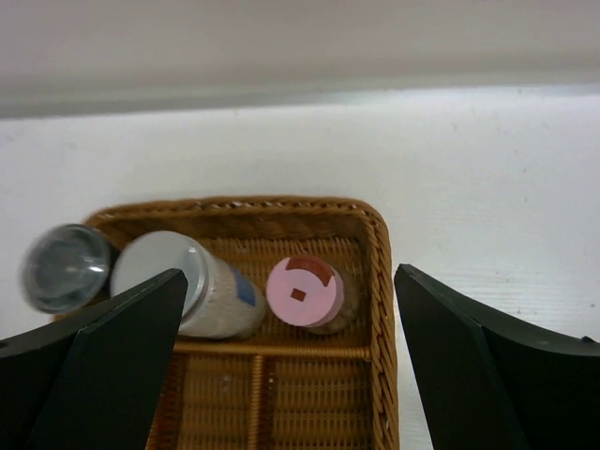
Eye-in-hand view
Is the pink-lidded jar at 302,292 left or right of the gripper, and by how much?
Answer:
0.6 centimeters right
How far must I push the gripper forward so the fingertips line up with the white bottle?
Answer:
approximately 4.7 centimeters
Tell me the distance between the camera and the grey-lidded jar at 61,267.
Answer:
approximately 24.5 centimeters
Operator check: the white bottle left or right of TCP?
Answer:
left
Moving forward 7.9 centimeters along where it's aimed, does the hand stay short of the pink-lidded jar at 302,292?
Answer:
nope
